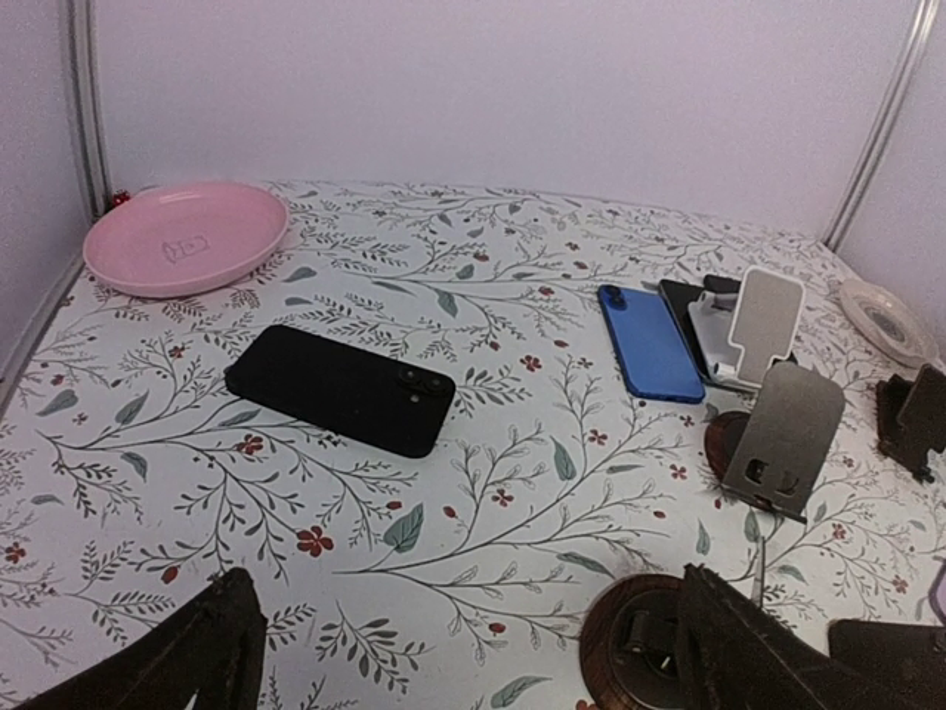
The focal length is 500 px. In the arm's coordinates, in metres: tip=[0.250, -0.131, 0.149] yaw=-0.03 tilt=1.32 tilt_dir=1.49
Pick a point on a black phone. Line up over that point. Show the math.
Black phone: pixel (386, 403)
Going straight down, the gripper lands at: (410, 707)
Gap right in the picture ≈ -0.029 m
Gap up in the picture ≈ 0.182 m
Picture right, in the arm's axes = (cos(yaw), sin(yaw)) = (cos(-0.03), sin(-0.03)) = (1.000, -0.030)
Picture up, in the arm's axes = (-sin(yaw), cos(yaw)) = (0.030, 1.000)
Move = gap right * picture right + gap up * picture up = -0.029 * (1.000, -0.030) + 0.182 * (0.030, 1.000) = (-0.024, 0.183) m
New position = tip + move = (0.250, -0.131) + (-0.024, 0.183) = (0.226, 0.052) m
Length of the move = sqrt((-0.024)^2 + 0.183^2) = 0.185 m
Already lined up (within 0.02 m)? 0.185 >= 0.02, so no
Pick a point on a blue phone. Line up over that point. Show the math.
Blue phone: pixel (655, 361)
Going straight down, the gripper lands at: (410, 707)
Gap right in the picture ≈ 0.180 m
Gap up in the picture ≈ 0.260 m
Picture right, in the arm's axes = (cos(yaw), sin(yaw)) = (cos(-0.03), sin(-0.03)) = (1.000, -0.030)
Picture up, in the arm's axes = (-sin(yaw), cos(yaw)) = (0.030, 1.000)
Move = gap right * picture right + gap up * picture up = 0.180 * (1.000, -0.030) + 0.260 * (0.030, 1.000) = (0.188, 0.255) m
New position = tip + move = (0.250, -0.131) + (0.188, 0.255) = (0.438, 0.124) m
Length of the move = sqrt(0.188^2 + 0.255^2) = 0.317 m
Already lined up (within 0.02 m)? 0.317 >= 0.02, so no
